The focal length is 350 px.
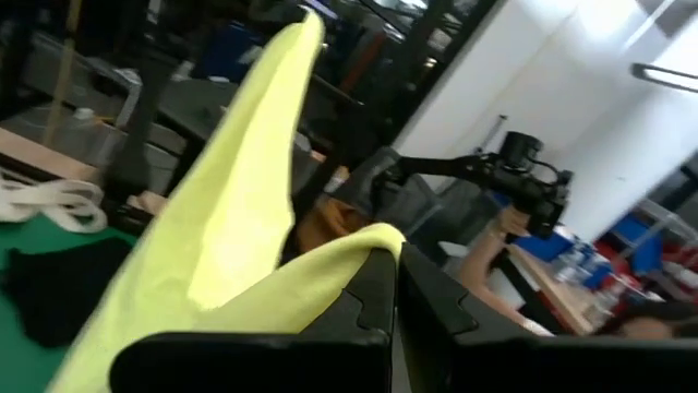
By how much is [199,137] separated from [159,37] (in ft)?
1.151

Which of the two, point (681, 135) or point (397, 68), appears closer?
point (397, 68)

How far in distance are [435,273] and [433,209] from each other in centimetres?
146.7

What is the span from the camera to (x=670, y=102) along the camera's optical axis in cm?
259.3

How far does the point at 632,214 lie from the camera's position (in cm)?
284.7

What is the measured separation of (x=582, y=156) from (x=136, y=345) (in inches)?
134.67

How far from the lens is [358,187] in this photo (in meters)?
1.683

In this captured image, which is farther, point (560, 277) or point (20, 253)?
point (560, 277)

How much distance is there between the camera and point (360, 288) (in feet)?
0.245

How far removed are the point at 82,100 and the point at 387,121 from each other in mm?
2486

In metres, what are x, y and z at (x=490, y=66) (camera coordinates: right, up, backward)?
(1.119, 1.083, -2.843)

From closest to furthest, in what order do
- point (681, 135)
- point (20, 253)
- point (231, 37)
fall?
point (20, 253) < point (231, 37) < point (681, 135)

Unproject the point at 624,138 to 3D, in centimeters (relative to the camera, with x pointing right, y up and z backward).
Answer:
(213.1, 48.4, -273.2)

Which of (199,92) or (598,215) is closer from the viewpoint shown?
(199,92)

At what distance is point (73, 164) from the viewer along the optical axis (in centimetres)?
83.6

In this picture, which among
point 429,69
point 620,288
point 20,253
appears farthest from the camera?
point 429,69

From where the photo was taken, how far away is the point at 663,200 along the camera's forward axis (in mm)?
2762

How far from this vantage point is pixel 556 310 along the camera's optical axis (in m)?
1.769

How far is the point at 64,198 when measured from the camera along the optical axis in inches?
28.58

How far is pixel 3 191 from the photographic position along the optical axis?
65.7cm

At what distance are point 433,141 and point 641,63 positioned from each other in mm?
1596

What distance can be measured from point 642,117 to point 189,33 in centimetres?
324.0

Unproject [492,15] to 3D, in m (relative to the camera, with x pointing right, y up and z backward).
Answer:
(1.113, 1.459, -2.776)
